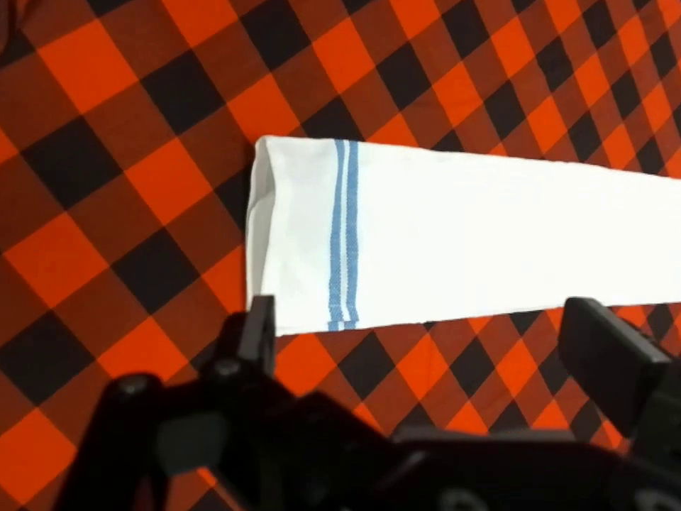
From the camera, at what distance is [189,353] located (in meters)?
0.33

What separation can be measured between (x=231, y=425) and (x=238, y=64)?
28.5 centimetres

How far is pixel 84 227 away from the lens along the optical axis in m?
0.30

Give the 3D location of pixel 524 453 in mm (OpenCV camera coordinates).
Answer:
(33, 36, 95)

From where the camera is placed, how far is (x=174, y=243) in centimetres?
32.3

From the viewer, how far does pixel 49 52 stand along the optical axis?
0.932ft

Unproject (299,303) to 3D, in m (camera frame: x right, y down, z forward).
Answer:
(-0.029, 0.033, 0.361)

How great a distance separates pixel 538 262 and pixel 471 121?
14.6 cm

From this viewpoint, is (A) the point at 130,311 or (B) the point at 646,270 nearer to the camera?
(A) the point at 130,311

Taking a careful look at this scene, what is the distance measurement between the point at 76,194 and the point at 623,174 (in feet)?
1.67

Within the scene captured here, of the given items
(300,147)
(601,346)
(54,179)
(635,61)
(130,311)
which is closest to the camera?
(601,346)

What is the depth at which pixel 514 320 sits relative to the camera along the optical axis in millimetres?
479

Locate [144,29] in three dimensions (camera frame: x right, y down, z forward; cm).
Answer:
(-11.8, -13.6, 30.8)

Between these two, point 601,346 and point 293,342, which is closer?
point 601,346

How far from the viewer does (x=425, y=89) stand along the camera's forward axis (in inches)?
16.33

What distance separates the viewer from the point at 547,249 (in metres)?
0.49

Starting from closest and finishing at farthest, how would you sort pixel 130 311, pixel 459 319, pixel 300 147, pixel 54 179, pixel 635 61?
pixel 54 179 < pixel 130 311 < pixel 300 147 < pixel 459 319 < pixel 635 61

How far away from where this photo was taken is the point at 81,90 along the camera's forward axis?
11.52 inches

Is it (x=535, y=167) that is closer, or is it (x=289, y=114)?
(x=289, y=114)

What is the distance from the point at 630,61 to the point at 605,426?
0.38 metres

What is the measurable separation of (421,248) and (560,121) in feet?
0.67

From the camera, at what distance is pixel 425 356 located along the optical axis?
42.8cm

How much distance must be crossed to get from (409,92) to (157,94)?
7.56 inches
